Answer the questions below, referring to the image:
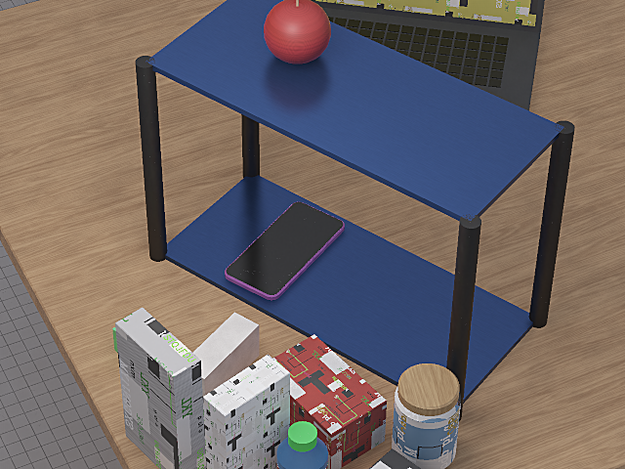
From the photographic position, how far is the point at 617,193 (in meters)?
2.27

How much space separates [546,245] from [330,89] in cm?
30.3

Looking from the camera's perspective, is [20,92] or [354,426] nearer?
[354,426]

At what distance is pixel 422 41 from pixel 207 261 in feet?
1.69

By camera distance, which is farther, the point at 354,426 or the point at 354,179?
the point at 354,179

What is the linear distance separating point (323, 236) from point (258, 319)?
0.484 ft

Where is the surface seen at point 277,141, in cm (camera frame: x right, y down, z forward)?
(-4.5, -12.2, 233.6)

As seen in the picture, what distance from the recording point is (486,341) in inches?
81.45

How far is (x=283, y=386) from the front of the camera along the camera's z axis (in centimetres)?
181.9

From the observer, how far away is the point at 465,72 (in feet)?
7.95

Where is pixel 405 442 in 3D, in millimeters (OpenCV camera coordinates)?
(99, 221, 1904)

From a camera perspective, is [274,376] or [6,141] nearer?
[274,376]

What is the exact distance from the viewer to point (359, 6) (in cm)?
252.0

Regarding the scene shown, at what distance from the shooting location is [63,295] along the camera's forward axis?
6.978ft

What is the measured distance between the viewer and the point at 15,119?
7.752ft

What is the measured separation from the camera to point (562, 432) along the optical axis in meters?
1.98

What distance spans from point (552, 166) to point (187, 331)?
47.3 cm
